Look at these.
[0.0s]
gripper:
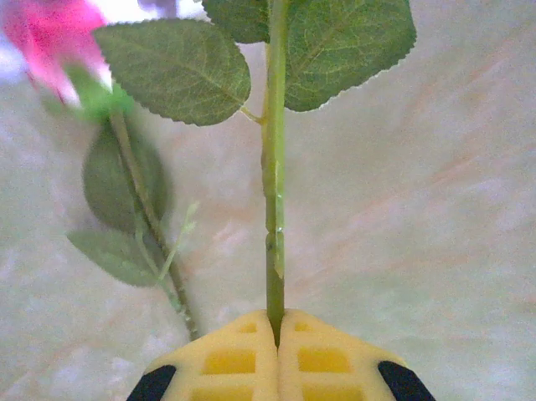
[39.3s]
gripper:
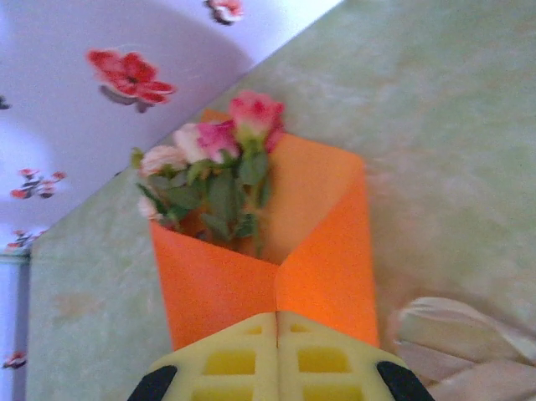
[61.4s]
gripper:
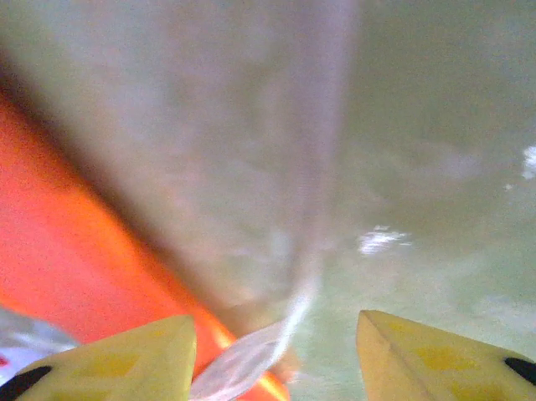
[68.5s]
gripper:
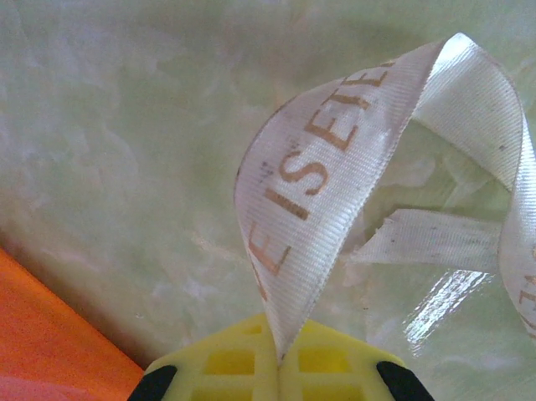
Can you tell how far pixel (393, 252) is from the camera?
12.9 centimetres
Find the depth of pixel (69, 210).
17.0 centimetres
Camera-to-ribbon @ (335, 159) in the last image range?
5.5 centimetres
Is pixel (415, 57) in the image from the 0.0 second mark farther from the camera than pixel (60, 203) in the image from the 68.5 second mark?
yes
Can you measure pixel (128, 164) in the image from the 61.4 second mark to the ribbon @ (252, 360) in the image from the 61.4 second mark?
11.8 centimetres
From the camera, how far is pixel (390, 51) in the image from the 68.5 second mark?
10.0 centimetres
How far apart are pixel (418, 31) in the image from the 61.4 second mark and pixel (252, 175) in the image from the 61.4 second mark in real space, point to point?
6.2 centimetres
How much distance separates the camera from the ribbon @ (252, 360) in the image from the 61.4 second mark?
17.2 centimetres
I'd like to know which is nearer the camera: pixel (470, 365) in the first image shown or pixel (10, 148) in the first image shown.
pixel (470, 365) in the first image shown
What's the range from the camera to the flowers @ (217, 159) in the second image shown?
40.8 centimetres
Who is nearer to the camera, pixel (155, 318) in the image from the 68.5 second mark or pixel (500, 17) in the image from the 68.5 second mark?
pixel (500, 17) in the image from the 68.5 second mark
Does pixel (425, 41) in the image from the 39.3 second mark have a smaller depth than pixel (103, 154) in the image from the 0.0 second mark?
no
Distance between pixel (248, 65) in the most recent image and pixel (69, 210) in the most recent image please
12.5 centimetres
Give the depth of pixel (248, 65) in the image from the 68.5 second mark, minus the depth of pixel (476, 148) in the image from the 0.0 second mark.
-7.4 centimetres
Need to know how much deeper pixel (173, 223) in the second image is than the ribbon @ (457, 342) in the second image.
16.2 centimetres
